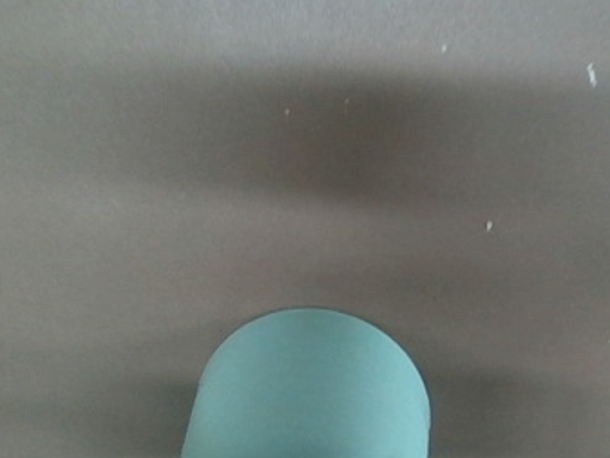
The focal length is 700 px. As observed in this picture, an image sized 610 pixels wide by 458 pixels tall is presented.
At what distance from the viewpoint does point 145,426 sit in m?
0.227

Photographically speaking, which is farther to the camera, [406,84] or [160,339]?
[160,339]

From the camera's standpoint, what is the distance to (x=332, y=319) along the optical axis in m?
0.207

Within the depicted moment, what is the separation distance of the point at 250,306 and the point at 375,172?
0.055 m

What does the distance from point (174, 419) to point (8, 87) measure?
10.8 centimetres

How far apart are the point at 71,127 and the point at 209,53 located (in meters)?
0.044

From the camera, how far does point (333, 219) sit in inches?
7.95

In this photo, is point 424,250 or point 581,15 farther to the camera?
point 424,250

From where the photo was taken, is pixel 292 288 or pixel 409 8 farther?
pixel 292 288

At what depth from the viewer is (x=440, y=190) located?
0.645 feet

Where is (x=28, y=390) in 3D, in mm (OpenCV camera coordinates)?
(-87, 51, 227)

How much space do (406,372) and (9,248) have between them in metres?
0.122

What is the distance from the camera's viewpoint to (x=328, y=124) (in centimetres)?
19.4

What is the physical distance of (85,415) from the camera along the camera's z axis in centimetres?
22.7

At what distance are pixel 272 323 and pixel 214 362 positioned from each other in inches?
0.83

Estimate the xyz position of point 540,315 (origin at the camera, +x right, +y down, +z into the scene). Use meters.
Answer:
(0.071, 0.026, 0.204)

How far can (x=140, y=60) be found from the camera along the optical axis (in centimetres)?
19.5

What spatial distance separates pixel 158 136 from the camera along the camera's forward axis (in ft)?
0.656

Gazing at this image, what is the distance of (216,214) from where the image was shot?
0.672 ft

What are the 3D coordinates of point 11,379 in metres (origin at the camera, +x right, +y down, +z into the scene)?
(-0.092, 0.048, 0.226)
